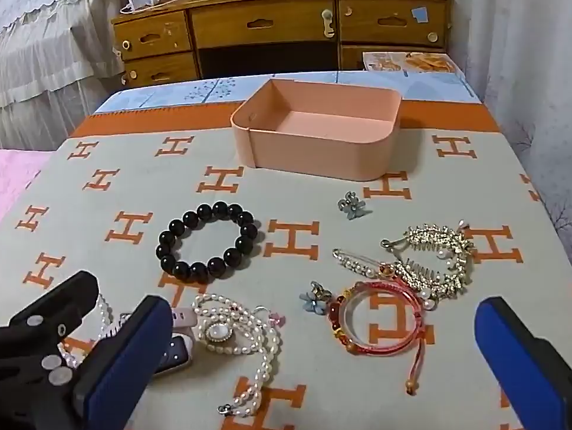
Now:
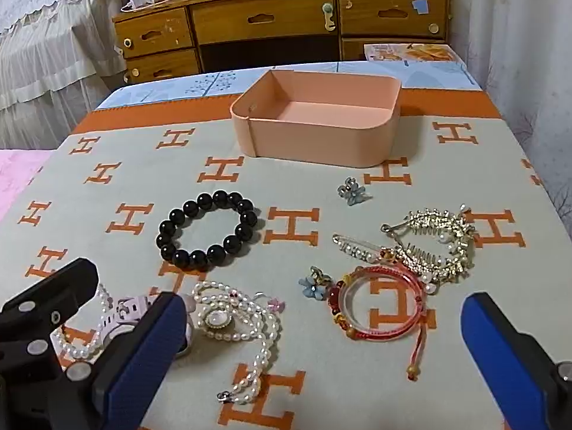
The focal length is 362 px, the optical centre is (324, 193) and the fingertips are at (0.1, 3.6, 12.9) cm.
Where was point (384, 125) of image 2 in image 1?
[385, 139]
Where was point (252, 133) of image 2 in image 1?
[252, 144]
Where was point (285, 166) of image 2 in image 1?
[285, 177]
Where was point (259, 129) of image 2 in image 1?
[259, 140]
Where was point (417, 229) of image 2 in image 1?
[416, 245]
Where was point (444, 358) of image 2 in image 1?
[442, 373]
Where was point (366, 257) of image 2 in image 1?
[366, 272]
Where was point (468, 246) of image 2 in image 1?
[466, 262]
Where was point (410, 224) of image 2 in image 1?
[409, 240]
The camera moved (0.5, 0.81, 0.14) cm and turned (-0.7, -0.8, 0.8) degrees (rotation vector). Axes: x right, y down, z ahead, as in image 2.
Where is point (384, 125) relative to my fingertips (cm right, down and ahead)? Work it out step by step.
In image 1: (385, 139)
Lens distortion: small
Corrected for the turn = (385, 139) rotated by (0.7, 0.8, -0.8) degrees = (390, 133)
Parallax in y = 133 - 125 = 8 px, too small to triangulate
Estimated depth ≈ 33.5 cm
Right of the camera ≈ 5.8 cm
Down from the camera ≈ -6.4 cm
Offset = (right, down, depth) - fingertips = (5.8, -6.4, 33.5) - (0.1, 3.6, 12.9) = (5.7, -10.0, 20.6) cm
Between the fingers? no
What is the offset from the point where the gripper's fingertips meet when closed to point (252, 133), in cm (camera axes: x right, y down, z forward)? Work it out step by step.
In image 1: (252, 144)
Lens distortion: small
Corrected for the turn = (252, 144) rotated by (0.7, 0.8, -0.8) degrees = (256, 141)
Parallax in y = 141 - 133 = 8 px, too small to triangulate
Estimated depth ≈ 36.8 cm
Right of the camera = (x - centre x) * depth / focal length = (252 - 324) * 36.8 / 362 = -7.3 cm
Down from the camera = (y - centre y) * depth / focal length = (133 - 193) * 36.8 / 362 = -6.1 cm
Offset = (right, down, depth) - fingertips = (-7.3, -6.1, 36.8) - (0.1, 3.6, 12.9) = (-7.4, -9.7, 23.9) cm
Between the fingers? no
